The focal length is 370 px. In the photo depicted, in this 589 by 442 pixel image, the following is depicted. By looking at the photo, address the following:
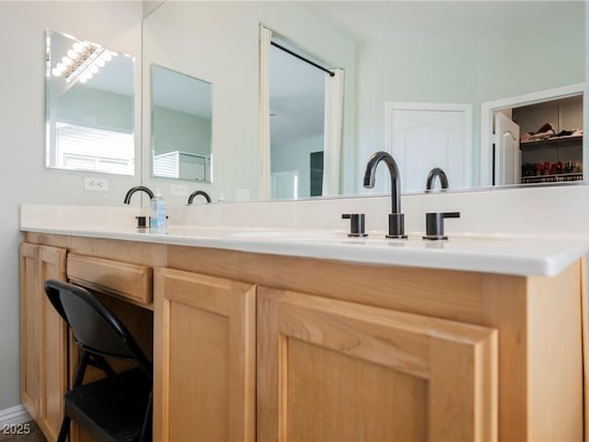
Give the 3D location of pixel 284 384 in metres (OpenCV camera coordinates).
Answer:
(-0.02, 0.29, 0.66)

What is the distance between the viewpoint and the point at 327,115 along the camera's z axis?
4.68 feet

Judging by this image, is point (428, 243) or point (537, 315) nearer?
point (537, 315)

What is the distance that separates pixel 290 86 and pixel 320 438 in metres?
1.38

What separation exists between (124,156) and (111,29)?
2.34 ft

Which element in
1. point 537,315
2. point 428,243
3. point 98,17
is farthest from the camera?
point 98,17

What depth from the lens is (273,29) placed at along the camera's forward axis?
1.66 metres

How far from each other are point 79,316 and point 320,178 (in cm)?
87

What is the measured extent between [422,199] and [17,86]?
6.29 ft

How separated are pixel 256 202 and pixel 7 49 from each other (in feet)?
4.55

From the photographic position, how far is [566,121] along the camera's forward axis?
2.77ft

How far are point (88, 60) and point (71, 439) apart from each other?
182cm

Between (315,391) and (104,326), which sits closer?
(315,391)

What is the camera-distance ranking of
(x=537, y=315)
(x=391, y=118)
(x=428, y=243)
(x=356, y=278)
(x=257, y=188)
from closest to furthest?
1. (x=537, y=315)
2. (x=356, y=278)
3. (x=428, y=243)
4. (x=391, y=118)
5. (x=257, y=188)

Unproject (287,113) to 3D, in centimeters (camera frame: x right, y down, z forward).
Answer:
(-3, -46, 158)

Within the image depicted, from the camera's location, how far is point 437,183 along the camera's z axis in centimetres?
106

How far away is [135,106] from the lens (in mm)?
2215

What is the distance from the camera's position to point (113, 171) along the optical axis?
2.12 m

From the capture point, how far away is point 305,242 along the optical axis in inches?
24.9

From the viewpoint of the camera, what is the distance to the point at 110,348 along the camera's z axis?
99 cm

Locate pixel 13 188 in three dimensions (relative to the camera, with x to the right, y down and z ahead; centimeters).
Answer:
(-132, -15, 176)

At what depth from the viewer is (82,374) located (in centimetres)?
125

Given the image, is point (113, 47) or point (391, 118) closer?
point (391, 118)
